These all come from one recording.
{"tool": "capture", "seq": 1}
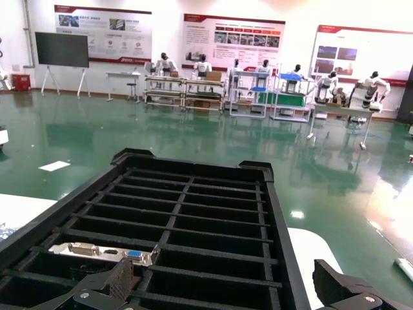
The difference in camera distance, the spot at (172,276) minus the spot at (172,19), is -18.6 ft.
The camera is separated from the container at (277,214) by 1.3 ft.
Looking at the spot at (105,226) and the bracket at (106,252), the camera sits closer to the bracket at (106,252).
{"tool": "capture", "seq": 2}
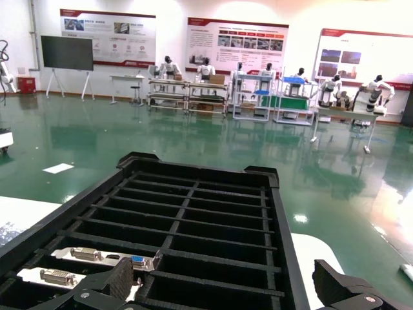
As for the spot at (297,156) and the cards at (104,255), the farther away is the spot at (297,156).
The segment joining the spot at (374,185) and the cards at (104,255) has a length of 11.2 ft.
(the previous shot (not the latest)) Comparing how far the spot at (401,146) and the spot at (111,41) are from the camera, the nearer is the spot at (401,146).
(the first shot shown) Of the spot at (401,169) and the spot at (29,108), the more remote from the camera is the spot at (29,108).
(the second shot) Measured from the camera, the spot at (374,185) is 9.8 ft away.
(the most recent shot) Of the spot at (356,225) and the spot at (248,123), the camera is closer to the spot at (356,225).
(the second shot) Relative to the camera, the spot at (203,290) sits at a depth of 0.9 ft.
